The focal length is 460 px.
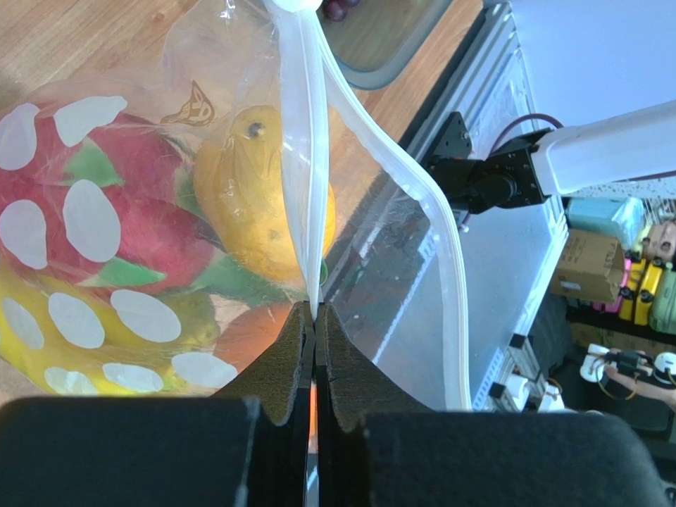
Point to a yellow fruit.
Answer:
(258, 201)

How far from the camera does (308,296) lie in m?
0.142

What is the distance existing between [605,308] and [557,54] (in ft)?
11.960

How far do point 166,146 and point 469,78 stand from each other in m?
0.563

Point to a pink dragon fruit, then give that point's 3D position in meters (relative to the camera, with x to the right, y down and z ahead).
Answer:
(125, 211), at (-0.080, -0.016, 0.168)

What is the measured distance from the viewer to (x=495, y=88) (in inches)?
27.22

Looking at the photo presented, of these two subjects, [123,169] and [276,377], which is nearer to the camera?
[276,377]

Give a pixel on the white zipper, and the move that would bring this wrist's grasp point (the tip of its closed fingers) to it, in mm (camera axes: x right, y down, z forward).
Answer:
(300,158), offset (-3, -46, -25)

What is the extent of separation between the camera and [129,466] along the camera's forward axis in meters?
0.030

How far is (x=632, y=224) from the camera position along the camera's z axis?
10.959ft

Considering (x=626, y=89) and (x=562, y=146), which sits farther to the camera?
(x=626, y=89)

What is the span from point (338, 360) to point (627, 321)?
433.2cm

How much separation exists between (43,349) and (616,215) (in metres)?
3.574

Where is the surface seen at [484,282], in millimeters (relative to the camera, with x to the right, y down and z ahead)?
(243, 48, 775)

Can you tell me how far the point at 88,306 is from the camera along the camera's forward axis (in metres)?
0.191

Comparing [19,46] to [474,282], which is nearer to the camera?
[19,46]

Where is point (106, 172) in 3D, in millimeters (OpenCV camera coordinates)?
(-88, -30, 169)

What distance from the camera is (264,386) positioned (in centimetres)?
8.2

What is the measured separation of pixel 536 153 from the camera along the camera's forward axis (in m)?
0.472

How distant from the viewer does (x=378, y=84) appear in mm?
373
